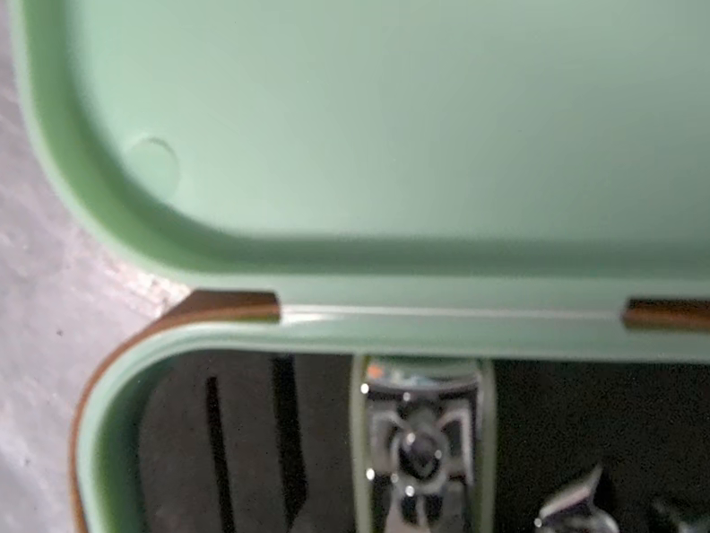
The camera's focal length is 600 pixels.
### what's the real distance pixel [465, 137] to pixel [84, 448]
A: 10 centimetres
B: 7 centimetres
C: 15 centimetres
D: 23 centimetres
B: 7 centimetres

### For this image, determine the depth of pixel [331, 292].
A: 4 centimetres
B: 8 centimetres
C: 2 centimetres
B: 8 centimetres

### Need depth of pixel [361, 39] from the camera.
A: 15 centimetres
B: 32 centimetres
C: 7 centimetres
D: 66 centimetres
C: 7 centimetres

